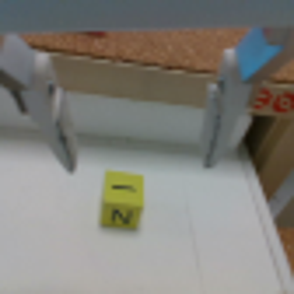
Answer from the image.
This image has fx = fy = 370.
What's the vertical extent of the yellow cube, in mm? approx. 34 mm
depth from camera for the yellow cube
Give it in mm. approx. 310 mm
